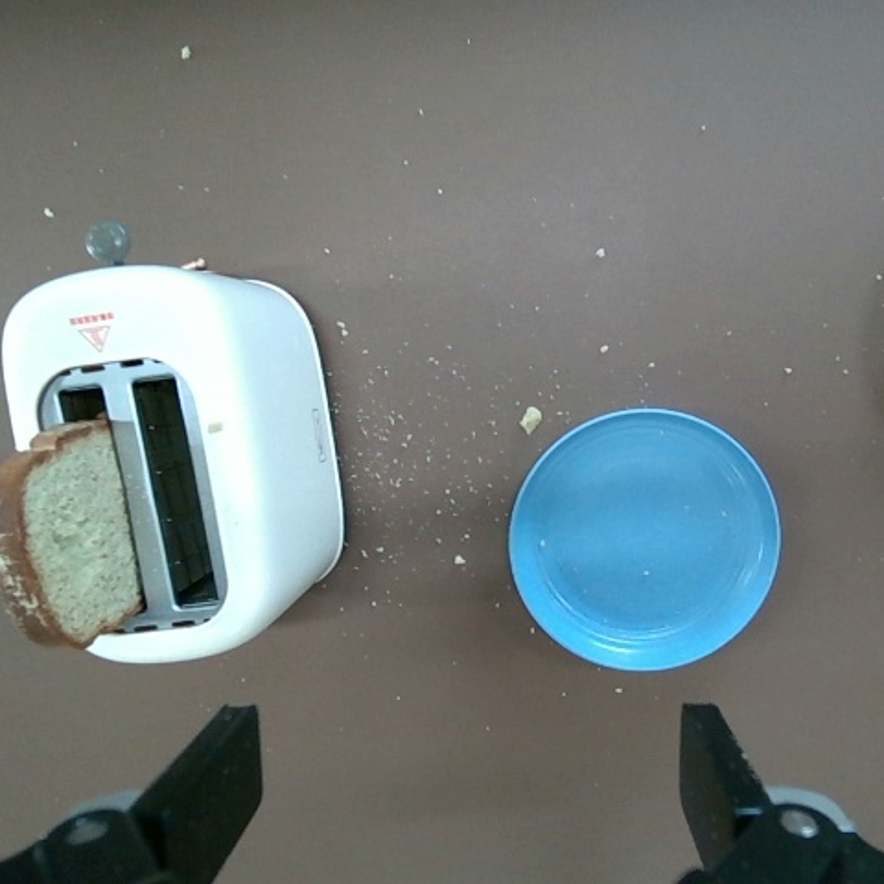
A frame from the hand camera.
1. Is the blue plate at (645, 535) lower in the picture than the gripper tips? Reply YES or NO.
NO
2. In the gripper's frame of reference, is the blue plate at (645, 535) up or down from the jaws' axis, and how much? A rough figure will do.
down 4 centimetres
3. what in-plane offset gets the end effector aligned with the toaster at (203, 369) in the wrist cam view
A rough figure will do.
left 16 centimetres, up 9 centimetres
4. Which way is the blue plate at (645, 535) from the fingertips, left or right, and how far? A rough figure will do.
right 11 centimetres
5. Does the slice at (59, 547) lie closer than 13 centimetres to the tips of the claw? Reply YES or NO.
NO
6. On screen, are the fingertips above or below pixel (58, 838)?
above
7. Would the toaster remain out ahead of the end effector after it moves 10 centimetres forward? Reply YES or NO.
YES
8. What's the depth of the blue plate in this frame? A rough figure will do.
approx. 54 centimetres
